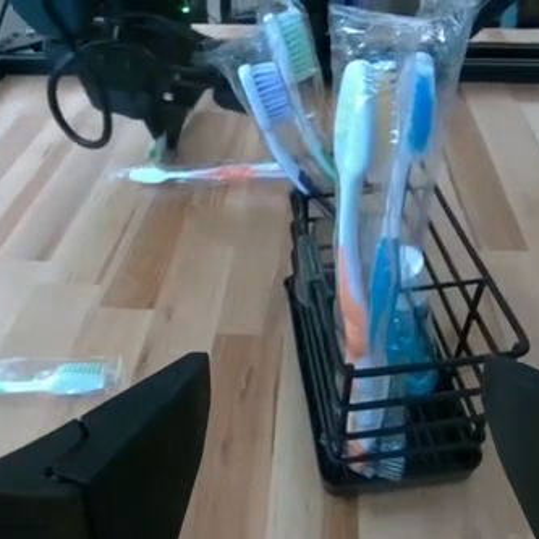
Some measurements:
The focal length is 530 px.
> Would the gripper fingertips be able to reach the toothbrush seen at (292, 49) by moving at most 11 cm in a straight line?
no
> Does the black rack seen at (439, 452) appear to the right of the jaws?
yes
> Which direction on screen, down or up, brings the black rack seen at (439, 452) to the toothbrush seen at (292, 49)?
up
